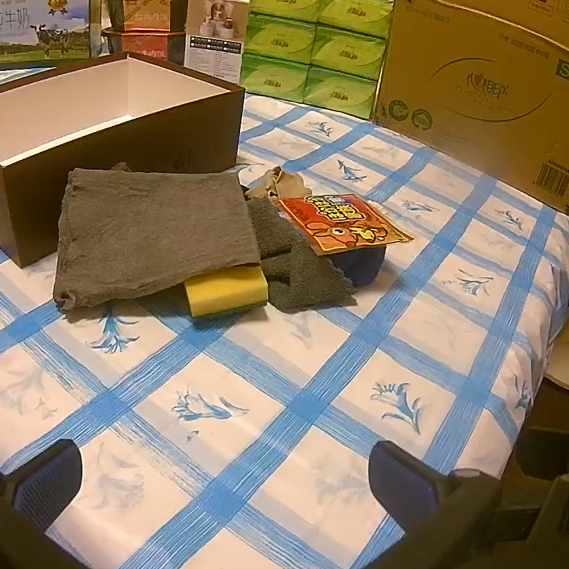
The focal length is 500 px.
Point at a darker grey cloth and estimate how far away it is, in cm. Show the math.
Location: (135, 235)
Endpoints: (59, 238), (256, 242)
Apparent span = √((256 - 59)² + (242 - 238)²) = 197 px
Actual span ≈ 18.4 cm
Depth = focal length · actual span / apparent span = 500 · 18.4 / 197 = 46.7 cm
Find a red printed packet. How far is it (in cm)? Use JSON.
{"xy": [338, 223], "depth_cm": 49.3}
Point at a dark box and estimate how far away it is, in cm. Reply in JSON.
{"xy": [6, 145], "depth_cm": 62.6}
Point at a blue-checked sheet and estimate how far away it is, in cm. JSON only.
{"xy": [227, 438], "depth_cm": 36.9}
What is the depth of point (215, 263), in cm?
42.8
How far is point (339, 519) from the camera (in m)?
0.33
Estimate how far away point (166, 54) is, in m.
0.97
